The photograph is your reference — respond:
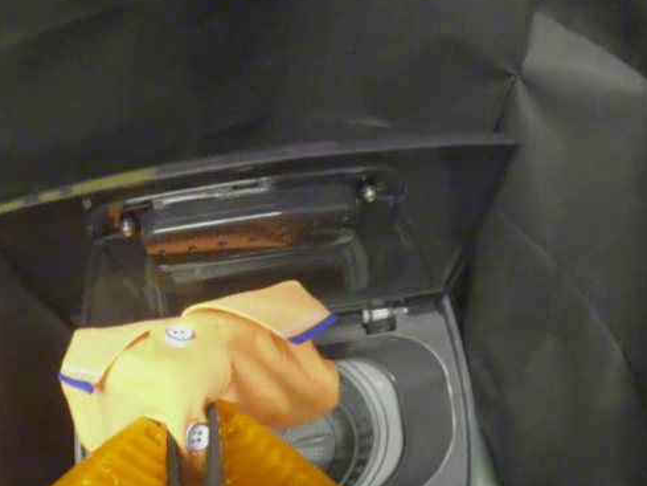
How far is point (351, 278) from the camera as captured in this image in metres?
0.341

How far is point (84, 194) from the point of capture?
0.209 metres

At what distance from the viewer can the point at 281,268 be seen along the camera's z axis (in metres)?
0.301

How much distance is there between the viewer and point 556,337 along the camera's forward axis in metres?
0.662

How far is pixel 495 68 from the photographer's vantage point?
1.839 ft

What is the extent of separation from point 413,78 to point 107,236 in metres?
0.576

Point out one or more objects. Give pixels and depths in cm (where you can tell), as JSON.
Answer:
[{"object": "small grey washing machine", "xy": [424, 419], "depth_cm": 36.5}, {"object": "small orange shirt", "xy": [201, 371]}]

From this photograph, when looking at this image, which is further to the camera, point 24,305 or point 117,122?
point 117,122

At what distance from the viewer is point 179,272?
10.93 inches

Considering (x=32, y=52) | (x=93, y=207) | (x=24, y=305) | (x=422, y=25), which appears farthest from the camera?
(x=422, y=25)

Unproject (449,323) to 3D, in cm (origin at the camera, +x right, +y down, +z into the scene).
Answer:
(12.7, 8.7, 39.8)

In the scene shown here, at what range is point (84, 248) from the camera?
25.1cm

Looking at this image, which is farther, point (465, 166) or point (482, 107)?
point (482, 107)

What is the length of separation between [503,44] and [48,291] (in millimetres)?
664

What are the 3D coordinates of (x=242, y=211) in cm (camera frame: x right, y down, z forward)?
(-4.5, -2.0, 23.5)

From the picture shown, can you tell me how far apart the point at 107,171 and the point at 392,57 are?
564 mm

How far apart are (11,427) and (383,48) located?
0.732 meters

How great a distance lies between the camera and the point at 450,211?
29.5cm
